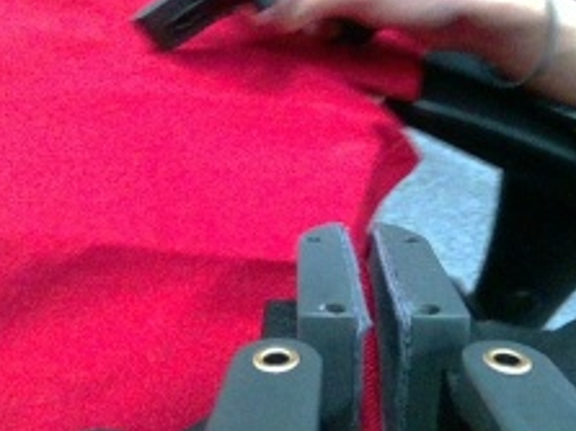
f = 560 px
nearer the camera? the surface at (370, 50) or the surface at (99, 246)
(A) the surface at (99, 246)
(B) the surface at (370, 50)
(A) the surface at (99, 246)

what depth is the surface at (386, 42) at
(A) 65.1 centimetres
(B) 30.7 centimetres
(B) 30.7 centimetres

Distance of the surface at (192, 292) from the lens?
(A) 17.3 centimetres
(B) 8.3 centimetres
(A) 17.3 centimetres

the depth at the surface at (86, 378)?
(A) 14.8 centimetres
(B) 10.3 centimetres
(A) 14.8 centimetres

